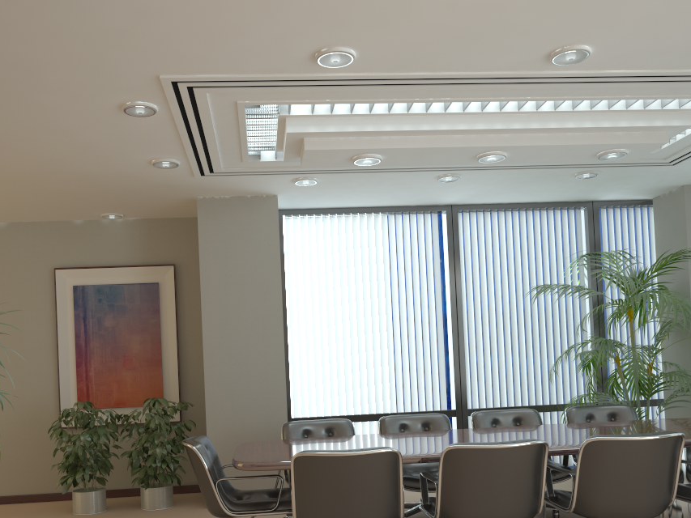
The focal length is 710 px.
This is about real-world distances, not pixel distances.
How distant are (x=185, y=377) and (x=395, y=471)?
4.18m

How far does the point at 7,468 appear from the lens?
7354 mm

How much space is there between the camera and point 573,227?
8.31 m

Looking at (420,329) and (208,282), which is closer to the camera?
(208,282)

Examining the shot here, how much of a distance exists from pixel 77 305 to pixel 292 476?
4498 mm

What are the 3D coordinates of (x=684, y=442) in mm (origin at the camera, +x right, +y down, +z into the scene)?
(2038, 1101, 4254)

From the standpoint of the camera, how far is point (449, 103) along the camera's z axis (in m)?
4.98

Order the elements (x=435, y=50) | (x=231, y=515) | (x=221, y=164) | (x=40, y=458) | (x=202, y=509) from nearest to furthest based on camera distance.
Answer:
(x=435, y=50) → (x=231, y=515) → (x=221, y=164) → (x=202, y=509) → (x=40, y=458)

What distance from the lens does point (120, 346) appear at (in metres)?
7.64

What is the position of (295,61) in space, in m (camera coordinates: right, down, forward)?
(-0.28, -1.09, 4.13)

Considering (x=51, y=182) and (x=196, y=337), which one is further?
(x=196, y=337)

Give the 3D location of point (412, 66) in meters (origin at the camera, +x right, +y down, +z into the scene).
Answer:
(0.38, -1.10, 4.30)

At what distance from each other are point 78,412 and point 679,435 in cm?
510

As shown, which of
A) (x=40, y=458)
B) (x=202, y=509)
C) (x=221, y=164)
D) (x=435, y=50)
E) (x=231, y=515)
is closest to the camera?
(x=435, y=50)

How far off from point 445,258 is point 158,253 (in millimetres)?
3188

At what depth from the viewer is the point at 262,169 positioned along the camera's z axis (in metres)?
6.20

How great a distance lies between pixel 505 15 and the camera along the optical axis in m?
3.75

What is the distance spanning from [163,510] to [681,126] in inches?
217

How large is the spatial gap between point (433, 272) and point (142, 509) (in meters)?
4.00

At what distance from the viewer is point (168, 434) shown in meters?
6.92

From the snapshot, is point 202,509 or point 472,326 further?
point 472,326

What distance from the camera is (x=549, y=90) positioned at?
4.79 meters

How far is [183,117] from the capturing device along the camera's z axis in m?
4.88
